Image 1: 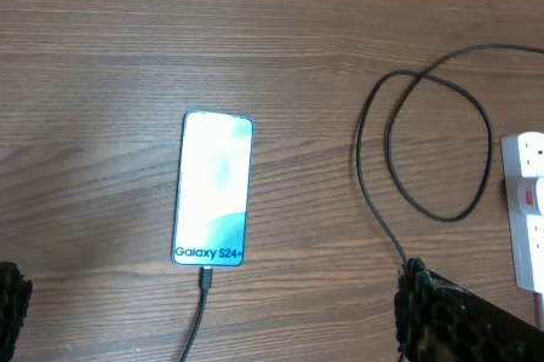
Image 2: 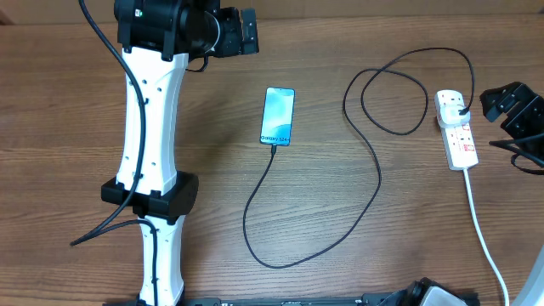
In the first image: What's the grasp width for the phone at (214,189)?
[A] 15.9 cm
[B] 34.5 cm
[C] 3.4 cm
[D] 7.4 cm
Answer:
D
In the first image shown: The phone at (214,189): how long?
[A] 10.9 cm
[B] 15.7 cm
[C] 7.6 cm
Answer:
B
